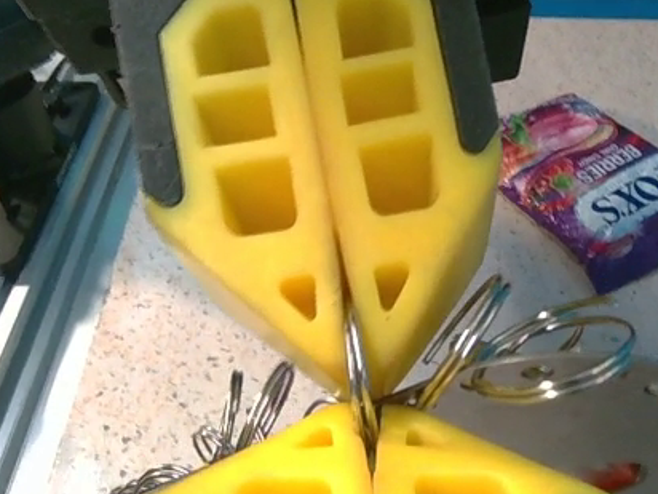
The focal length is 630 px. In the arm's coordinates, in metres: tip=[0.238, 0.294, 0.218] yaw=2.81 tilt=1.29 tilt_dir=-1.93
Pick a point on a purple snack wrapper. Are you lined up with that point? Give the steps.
Purple snack wrapper: pixel (626, 205)
Spot straight below the gripper: (374, 440)
Offset right in the image ≈ 0.177 m
Offset up in the image ≈ 0.249 m
Image right, in the arm's axes = (cos(yaw), sin(yaw)) = (cos(2.81), sin(2.81)) = (-0.946, 0.326)
Image up, in the arm's axes = (-sin(yaw), cos(yaw)) = (-0.326, -0.946)
Move = offset right · image right + offset up · image up = 0.177 · (-0.946, 0.326) + 0.249 · (-0.326, -0.946) = (-0.249, -0.178) m
New position = tip + move = (0.238, 0.294) + (-0.249, -0.178) = (-0.011, 0.116) m
Length of the move = √((-0.249)² + (-0.178)²) = 0.306 m
Lined up (within 0.02 m)? 0.306 ≥ 0.02, so no
